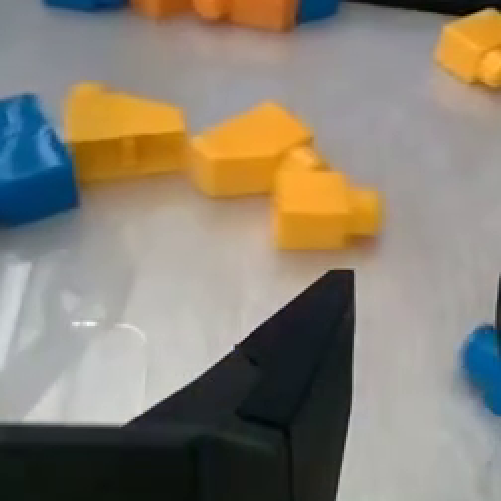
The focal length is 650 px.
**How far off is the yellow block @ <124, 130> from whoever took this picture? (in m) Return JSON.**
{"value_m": 0.35}

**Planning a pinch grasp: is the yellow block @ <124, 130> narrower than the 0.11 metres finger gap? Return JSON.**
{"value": true}

